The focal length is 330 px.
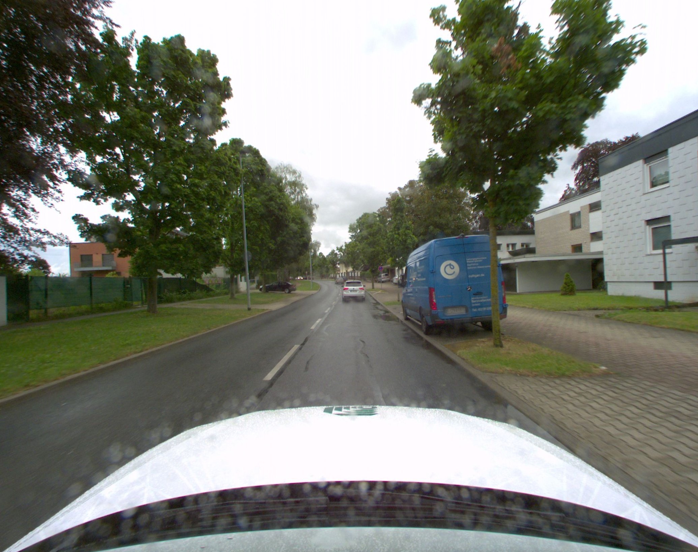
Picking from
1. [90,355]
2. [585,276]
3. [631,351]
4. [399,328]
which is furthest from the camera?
[585,276]

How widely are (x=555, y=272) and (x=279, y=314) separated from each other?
20.6m

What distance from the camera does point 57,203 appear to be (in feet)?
43.0

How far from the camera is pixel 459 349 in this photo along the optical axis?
7.13 m

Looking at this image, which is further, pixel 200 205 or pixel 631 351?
pixel 200 205

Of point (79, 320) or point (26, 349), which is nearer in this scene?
point (26, 349)

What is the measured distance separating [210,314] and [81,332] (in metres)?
5.77

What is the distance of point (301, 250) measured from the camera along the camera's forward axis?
35146 millimetres

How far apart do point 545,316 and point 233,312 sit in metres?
13.7

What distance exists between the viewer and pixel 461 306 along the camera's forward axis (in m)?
8.24

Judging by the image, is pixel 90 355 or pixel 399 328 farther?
pixel 399 328

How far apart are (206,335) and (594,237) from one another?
2717cm

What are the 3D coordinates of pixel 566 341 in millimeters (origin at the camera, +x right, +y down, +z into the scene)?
(4761, 1402, 7184)

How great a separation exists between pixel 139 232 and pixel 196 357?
43.0ft

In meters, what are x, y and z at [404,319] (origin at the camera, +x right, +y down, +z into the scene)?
(2.19, 1.72, 13.03)

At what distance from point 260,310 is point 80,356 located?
442 inches

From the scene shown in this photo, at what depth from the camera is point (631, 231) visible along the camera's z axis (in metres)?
15.8

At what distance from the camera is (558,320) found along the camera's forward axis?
9786 millimetres

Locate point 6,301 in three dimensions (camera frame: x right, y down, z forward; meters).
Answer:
(-13.40, 0.99, 12.67)

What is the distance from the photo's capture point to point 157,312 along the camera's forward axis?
15.3 metres

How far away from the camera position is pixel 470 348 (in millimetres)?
6936

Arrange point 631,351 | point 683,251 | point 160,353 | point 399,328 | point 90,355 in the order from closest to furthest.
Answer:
point 631,351 < point 90,355 < point 160,353 < point 399,328 < point 683,251

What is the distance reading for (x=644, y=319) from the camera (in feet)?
28.6
